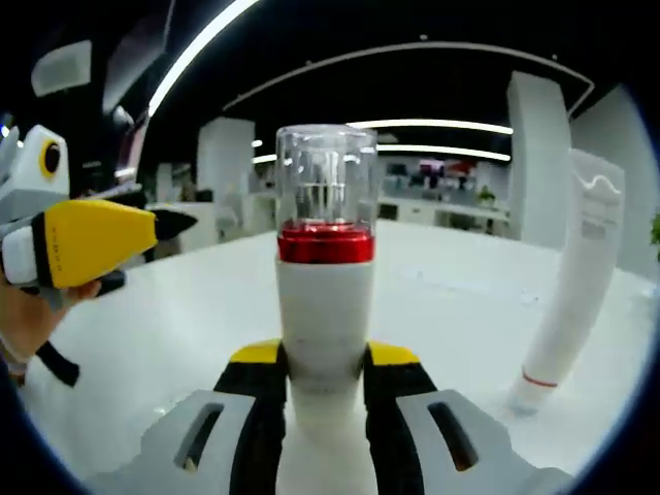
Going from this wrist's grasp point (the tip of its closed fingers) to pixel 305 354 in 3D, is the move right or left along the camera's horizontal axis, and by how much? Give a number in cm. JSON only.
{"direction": "left", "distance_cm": 2.0}

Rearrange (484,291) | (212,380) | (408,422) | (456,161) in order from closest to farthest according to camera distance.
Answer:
(408,422) < (212,380) < (484,291) < (456,161)

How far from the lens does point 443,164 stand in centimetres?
405.2

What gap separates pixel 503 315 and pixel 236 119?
16.514 ft

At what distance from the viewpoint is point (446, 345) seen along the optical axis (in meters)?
0.180

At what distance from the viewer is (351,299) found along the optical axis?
83 mm

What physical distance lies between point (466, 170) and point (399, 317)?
4.961 meters

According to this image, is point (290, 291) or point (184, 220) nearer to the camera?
point (290, 291)

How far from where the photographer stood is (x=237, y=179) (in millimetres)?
4035

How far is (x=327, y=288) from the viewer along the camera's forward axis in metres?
0.080

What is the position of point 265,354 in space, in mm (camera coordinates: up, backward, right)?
(-46, -85, -26)

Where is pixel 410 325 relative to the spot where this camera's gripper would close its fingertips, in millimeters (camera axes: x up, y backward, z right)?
(-31, -92, 83)

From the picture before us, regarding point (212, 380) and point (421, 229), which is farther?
point (421, 229)

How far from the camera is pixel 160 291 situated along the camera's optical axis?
270 mm

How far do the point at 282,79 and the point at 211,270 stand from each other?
3440 mm

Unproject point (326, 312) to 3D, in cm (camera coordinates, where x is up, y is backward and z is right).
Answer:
(-2.5, -8.3, 0.0)

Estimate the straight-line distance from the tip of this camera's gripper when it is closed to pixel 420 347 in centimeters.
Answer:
10.7

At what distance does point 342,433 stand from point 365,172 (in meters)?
0.149

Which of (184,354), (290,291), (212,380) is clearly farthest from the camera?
(184,354)

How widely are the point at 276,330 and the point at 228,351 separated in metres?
0.057

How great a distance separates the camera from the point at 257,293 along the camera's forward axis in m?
0.293

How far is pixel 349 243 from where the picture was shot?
78 millimetres

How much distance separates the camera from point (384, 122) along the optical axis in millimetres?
3879

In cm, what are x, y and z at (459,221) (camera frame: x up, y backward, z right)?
(38.0, -272.1, 191.0)

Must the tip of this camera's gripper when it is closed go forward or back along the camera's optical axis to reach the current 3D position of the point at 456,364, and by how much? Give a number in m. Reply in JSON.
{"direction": "forward", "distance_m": 0.025}

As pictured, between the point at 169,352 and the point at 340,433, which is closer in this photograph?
the point at 340,433

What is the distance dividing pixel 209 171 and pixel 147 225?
454.9cm
